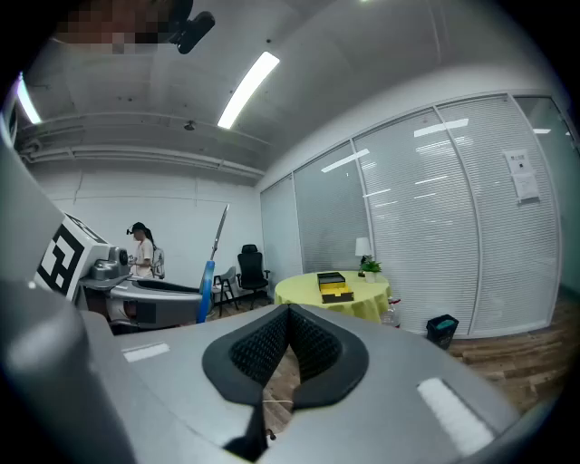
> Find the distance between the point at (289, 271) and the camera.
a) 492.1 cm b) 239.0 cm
b
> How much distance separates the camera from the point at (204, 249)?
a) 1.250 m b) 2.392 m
b
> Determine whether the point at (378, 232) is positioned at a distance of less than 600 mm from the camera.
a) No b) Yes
a
